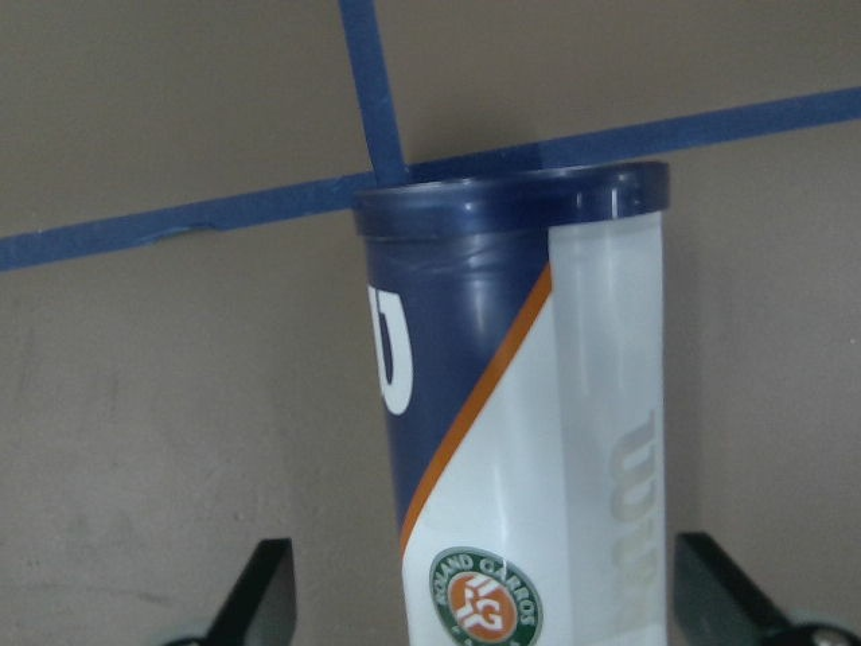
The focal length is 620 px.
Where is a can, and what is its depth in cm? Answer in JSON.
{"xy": [515, 285], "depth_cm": 13.0}
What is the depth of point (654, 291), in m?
0.15
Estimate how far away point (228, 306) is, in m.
0.20
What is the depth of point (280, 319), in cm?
19.8
